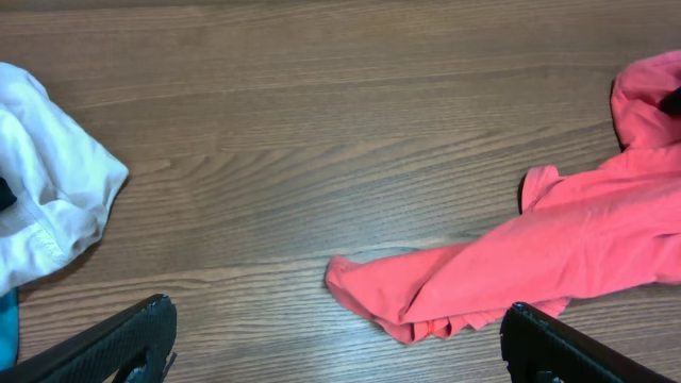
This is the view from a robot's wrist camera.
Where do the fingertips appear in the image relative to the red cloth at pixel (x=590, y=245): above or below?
Below
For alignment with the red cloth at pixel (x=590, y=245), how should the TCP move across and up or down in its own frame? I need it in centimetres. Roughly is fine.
Right 23 centimetres, down 11 centimetres
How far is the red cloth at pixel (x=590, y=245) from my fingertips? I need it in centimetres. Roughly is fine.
About 32 centimetres
